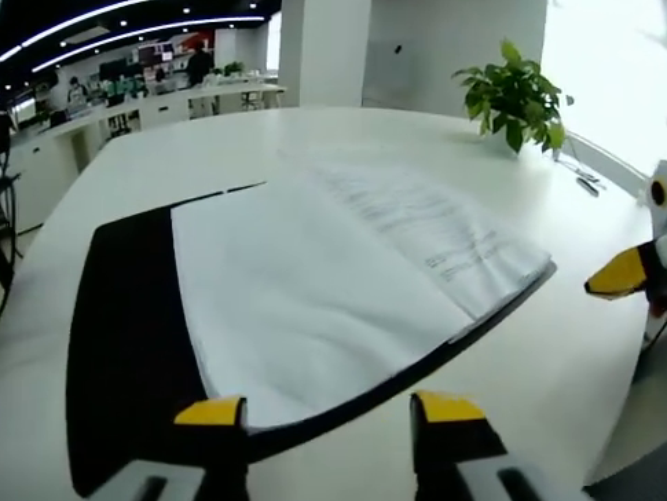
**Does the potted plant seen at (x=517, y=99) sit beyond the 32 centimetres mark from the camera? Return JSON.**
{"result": true}

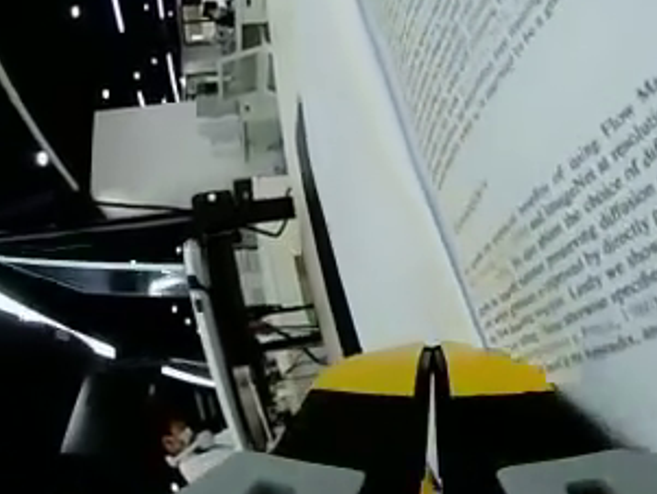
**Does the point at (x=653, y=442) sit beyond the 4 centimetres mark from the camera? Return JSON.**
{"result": true}

